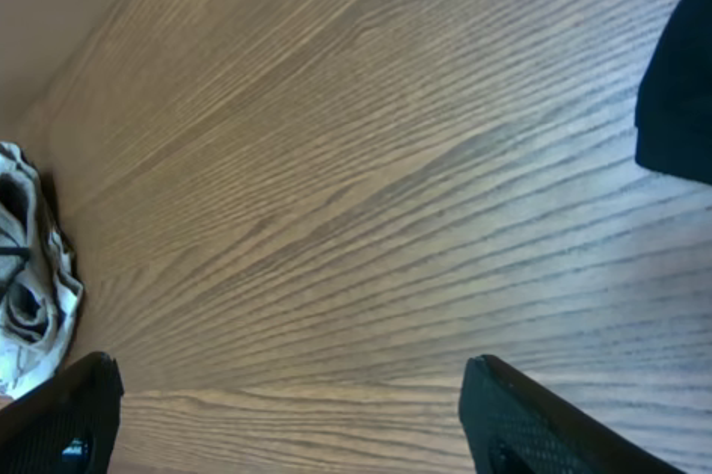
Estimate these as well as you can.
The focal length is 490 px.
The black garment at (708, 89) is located 18.7 centimeters from the end effector's fingertips.
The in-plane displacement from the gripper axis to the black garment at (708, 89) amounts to 15.1 centimeters to the right and 3.5 centimeters up.
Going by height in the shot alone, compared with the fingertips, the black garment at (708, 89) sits higher.
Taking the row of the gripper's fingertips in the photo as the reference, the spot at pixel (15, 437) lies below it.
